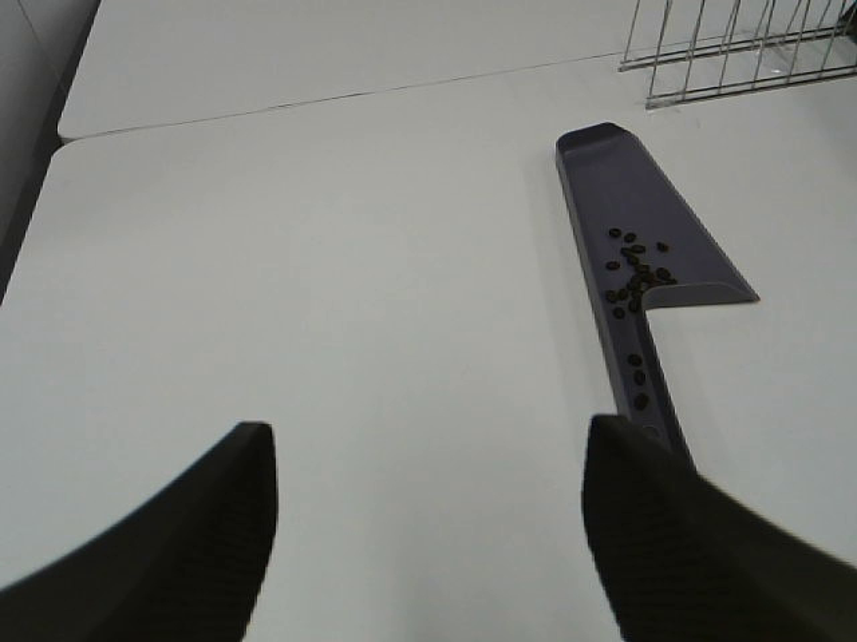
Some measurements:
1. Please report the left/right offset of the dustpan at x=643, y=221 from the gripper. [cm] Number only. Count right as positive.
+18
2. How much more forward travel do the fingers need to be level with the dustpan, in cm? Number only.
41
